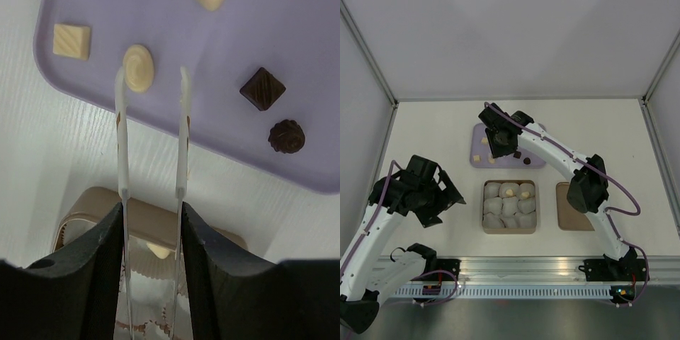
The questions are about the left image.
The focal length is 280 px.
1. In gripper-forward terms, how far away is the purple tray at pixel (330, 58) from the tips?
A. 2.7 in B. 5.2 in
B
2. How far must I translate sideways so my jaws align with the purple tray at pixel (330, 58)?
A. right by 5.7 in B. left by 5.7 in
A
